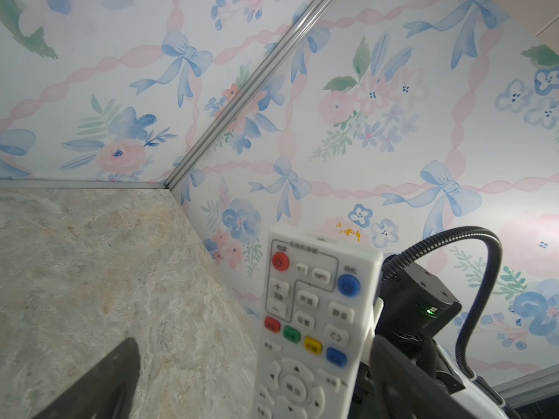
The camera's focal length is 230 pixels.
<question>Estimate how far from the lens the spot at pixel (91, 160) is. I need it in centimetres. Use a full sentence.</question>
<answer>The camera is separated from the spot at pixel (91, 160) by 54cm.</answer>
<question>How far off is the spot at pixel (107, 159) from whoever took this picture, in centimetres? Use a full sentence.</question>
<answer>From the viewpoint of this photo, the spot at pixel (107, 159) is 58cm away.</answer>
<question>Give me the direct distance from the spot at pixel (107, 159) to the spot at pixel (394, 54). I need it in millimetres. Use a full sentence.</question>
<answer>In the real scene, the spot at pixel (107, 159) and the spot at pixel (394, 54) are separated by 788mm, point to point.</answer>
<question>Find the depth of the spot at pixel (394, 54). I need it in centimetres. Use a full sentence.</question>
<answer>The distance between the lens and the spot at pixel (394, 54) is 64cm.</answer>
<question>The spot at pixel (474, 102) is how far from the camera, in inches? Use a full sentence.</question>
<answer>The range from the camera to the spot at pixel (474, 102) is 24in.</answer>
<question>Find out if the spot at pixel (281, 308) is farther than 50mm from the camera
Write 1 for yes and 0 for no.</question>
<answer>1</answer>
